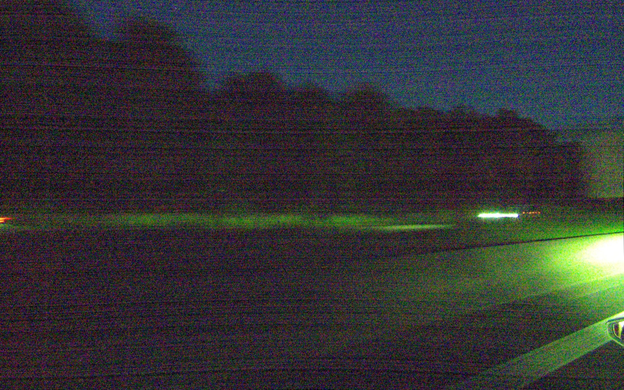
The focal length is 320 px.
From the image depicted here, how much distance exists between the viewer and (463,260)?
4.44 meters

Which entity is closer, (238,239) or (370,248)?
(238,239)

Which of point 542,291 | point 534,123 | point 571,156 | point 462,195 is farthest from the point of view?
point 534,123

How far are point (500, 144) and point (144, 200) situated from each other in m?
42.2

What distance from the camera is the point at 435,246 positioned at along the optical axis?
4.64 m

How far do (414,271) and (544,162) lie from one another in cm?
5429

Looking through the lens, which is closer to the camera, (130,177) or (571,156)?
(130,177)

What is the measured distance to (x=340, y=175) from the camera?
1217 inches

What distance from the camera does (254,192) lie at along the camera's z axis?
26.2 metres

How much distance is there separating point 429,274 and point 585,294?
3.10 meters

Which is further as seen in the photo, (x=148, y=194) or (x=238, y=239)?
(x=148, y=194)

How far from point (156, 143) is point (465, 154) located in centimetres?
3391

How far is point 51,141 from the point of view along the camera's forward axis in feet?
63.3

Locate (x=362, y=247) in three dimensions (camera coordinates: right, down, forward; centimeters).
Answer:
(58, 58, 384)

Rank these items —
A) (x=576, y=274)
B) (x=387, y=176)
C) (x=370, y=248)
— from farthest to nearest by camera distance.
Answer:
(x=387, y=176) > (x=576, y=274) > (x=370, y=248)

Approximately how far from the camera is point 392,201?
34199mm

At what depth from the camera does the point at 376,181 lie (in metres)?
32.0

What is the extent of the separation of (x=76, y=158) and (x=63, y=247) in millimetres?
25296

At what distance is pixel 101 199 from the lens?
71.5ft

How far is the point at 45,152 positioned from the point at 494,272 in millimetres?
24661

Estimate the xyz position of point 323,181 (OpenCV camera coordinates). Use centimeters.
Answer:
(75, -131, 2729)

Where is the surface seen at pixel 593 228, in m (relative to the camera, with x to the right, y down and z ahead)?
(5.95, 0.64, 6.83)

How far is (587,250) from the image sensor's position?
6.45 m
